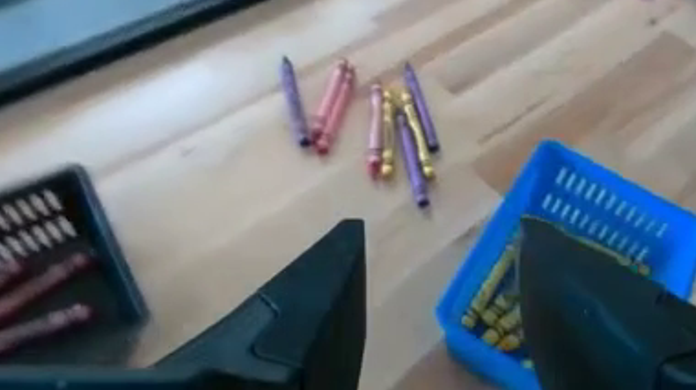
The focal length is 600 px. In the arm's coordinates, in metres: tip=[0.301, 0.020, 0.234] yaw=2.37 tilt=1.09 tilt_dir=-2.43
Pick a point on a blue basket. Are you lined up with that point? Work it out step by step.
Blue basket: pixel (565, 193)
Where the gripper would land, going straight down: below the picture
Gap right in the picture ≈ 0.140 m
Gap up in the picture ≈ 0.182 m
Picture right, in the arm's axes = (cos(yaw), sin(yaw)) = (cos(2.37), sin(2.37)) = (-0.717, 0.697)
Picture up, in the arm's axes = (-sin(yaw), cos(yaw)) = (-0.697, -0.717)
Move = gap right · picture right + gap up · picture up = 0.140 · (-0.717, 0.697) + 0.182 · (-0.697, -0.717) = (-0.227, -0.033) m
Goal = tip + move = (0.301, 0.020) + (-0.227, -0.033) = (0.074, -0.013) m
Distance to move = √((-0.227)² + (-0.033)²) = 0.229 m
Lined up (within 0.02 m)? 0.229 ≥ 0.02, so no
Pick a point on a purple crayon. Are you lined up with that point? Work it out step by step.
Purple crayon: pixel (411, 75)
Where the gripper would land, going straight down: below the picture
Gap right in the picture ≈ 0.042 m
Gap up in the picture ≈ 0.307 m
Picture right, in the arm's axes = (cos(yaw), sin(yaw)) = (cos(2.37), sin(2.37)) = (-0.717, 0.697)
Picture up, in the arm's axes = (-sin(yaw), cos(yaw)) = (-0.697, -0.717)
Move = gap right · picture right + gap up · picture up = 0.042 · (-0.717, 0.697) + 0.307 · (-0.697, -0.717) = (-0.244, -0.191) m
Goal = tip + move = (0.301, 0.020) + (-0.244, -0.191) = (0.057, -0.171) m
Distance to move = √((-0.244)² + (-0.191)²) = 0.310 m
Lined up (within 0.02 m)? 0.310 ≥ 0.02, so no
